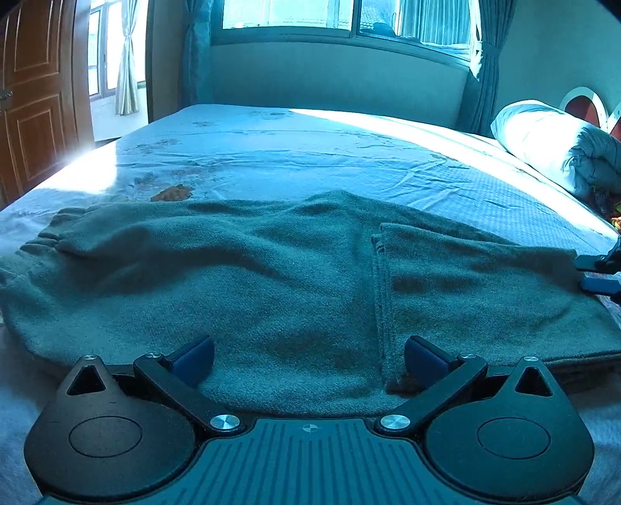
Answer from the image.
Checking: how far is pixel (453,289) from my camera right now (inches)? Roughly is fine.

About 8 in

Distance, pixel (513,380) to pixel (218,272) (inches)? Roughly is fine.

About 7 in

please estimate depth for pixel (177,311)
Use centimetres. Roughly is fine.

About 17 cm

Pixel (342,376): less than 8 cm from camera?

No

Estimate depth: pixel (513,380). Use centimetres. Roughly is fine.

About 7 cm

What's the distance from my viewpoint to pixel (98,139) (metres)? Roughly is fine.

About 2.61 m

